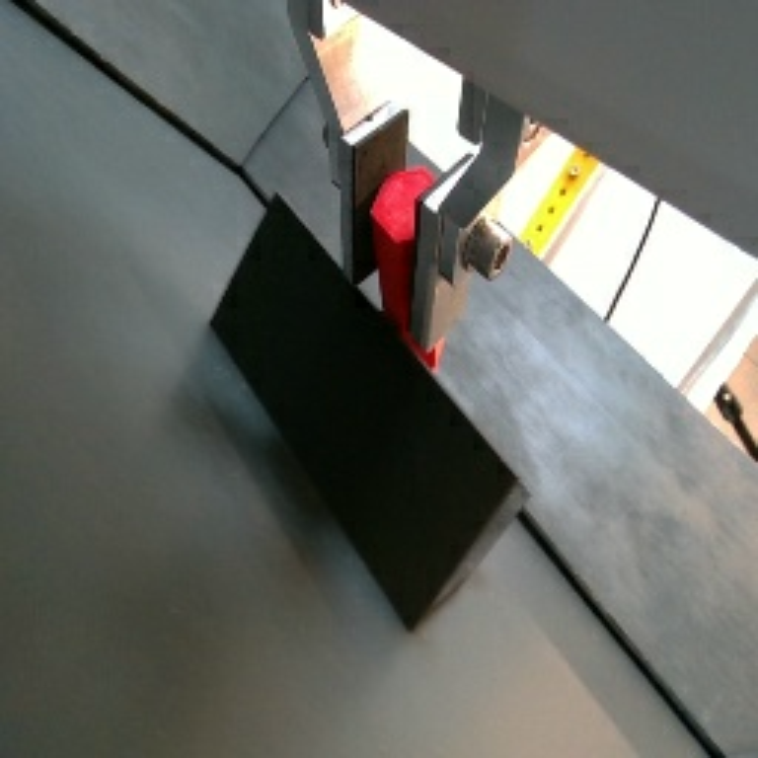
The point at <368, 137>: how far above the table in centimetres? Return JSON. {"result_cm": 8}
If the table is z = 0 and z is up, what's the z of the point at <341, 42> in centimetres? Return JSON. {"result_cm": 9}
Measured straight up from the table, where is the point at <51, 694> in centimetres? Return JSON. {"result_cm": 0}
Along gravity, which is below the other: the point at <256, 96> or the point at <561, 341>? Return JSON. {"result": "point at <256, 96>"}
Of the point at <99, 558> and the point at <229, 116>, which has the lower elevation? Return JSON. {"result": "point at <99, 558>"}
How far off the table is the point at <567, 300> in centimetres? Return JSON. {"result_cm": 13}
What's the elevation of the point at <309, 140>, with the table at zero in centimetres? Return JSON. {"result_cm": 7}
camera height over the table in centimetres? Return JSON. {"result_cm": 7}
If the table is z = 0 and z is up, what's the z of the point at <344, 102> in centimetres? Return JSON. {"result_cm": 8}
